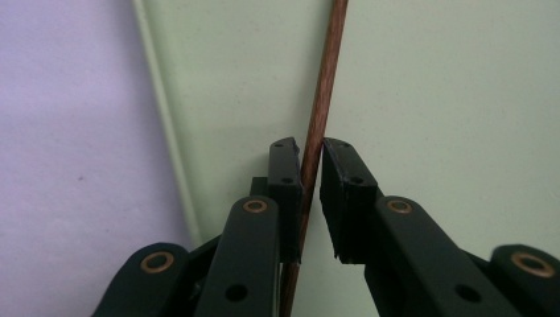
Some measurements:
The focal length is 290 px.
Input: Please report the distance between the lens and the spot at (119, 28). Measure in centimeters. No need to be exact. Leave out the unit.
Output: 10
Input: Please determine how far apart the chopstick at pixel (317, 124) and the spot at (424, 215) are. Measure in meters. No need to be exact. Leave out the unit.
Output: 0.05
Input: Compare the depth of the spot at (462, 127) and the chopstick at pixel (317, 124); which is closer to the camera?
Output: chopstick at pixel (317, 124)
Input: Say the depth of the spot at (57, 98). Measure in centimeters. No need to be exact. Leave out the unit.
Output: 9
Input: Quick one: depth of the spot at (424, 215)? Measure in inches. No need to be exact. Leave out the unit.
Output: 3
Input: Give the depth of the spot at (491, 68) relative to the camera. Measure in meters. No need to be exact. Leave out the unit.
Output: 0.16
